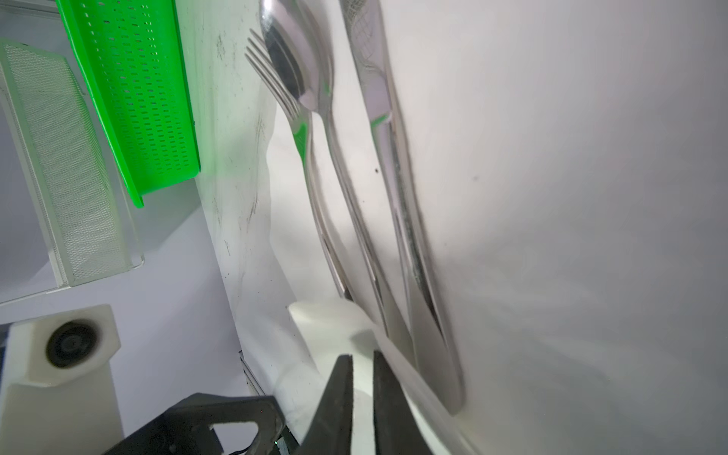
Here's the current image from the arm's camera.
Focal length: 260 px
Between the surface at x=403, y=77 and the surface at x=457, y=305, the distance is 6.8 centimetres.
The surface at x=251, y=276 lies at roughly 31.2 centimetres from the camera.
As the crow flies, the surface at x=251, y=276 to the surface at x=201, y=34 is 24.3 centimetres.
